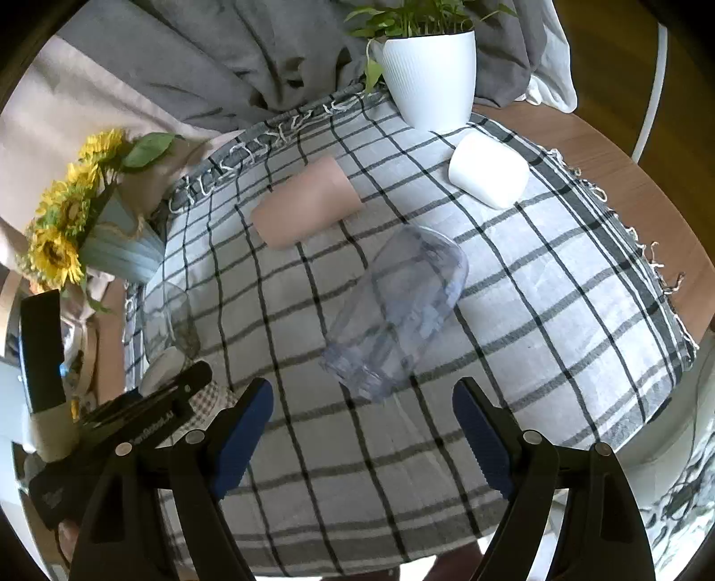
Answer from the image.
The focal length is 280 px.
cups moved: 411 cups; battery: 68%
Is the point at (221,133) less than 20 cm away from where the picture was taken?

no

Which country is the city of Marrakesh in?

Morocco.

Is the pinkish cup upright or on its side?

On its side.

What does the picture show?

A gripper is held over a round wooden table with a checked cloth, on which a few cups lie on their sides near some potted plants and yellow flowers.

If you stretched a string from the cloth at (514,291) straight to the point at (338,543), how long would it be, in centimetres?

26.4 cm

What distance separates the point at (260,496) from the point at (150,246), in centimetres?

42.3 cm

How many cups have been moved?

411 cups have been moved.

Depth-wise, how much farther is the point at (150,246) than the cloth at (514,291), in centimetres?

15.2 cm

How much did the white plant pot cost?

Can't tell from the photo.

